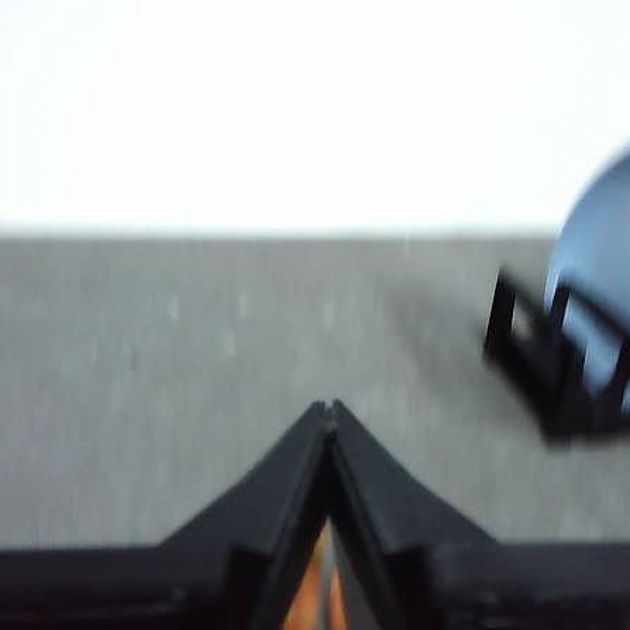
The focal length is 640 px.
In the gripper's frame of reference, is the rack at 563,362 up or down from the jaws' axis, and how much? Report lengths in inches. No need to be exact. down: 5
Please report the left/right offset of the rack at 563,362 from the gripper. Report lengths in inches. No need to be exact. right: 6
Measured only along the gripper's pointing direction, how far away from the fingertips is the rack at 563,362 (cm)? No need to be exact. 28
